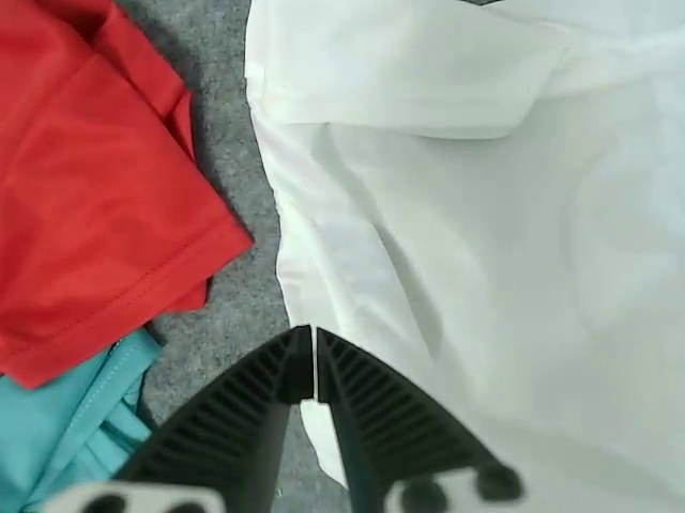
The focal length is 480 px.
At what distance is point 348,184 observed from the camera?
0.212 m

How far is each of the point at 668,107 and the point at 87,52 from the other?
237mm

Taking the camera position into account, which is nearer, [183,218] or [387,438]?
[387,438]

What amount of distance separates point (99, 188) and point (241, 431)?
142 millimetres

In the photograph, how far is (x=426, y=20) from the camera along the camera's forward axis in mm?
208

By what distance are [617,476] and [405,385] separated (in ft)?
0.541

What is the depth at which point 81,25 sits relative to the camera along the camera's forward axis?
198 millimetres

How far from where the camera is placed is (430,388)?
0.214 m

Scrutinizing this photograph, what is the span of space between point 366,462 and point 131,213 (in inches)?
6.06

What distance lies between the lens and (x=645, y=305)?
0.208m

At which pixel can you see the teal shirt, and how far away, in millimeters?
(52, 438), 194 millimeters

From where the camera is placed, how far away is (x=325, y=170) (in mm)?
212

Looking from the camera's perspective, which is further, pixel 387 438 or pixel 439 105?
pixel 439 105

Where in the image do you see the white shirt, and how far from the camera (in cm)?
[483, 236], 21.1 cm

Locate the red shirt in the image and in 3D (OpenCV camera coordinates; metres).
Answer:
(86, 192), at (-0.102, -0.026, 0.194)

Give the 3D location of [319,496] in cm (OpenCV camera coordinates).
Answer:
(-1.0, 10.8, 22.0)

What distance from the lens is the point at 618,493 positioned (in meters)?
0.212

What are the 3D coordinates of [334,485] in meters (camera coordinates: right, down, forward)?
(-0.003, 0.103, 0.220)

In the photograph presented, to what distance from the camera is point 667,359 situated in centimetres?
20.8

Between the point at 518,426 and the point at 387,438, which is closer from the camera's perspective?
the point at 387,438
